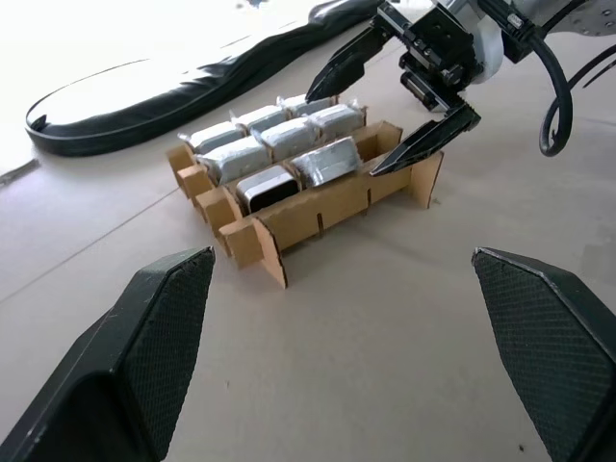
Is the camera closer to the point at (127, 445) than to the point at (235, 201)? Answer in JSON.
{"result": true}

Camera-to-point at (320, 73) range (cm)? Answer in JSON.
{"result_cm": 29.5}

What's the distance to the point at (295, 223) from the camera position (cm)? Answer in JSON.
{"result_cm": 25.7}

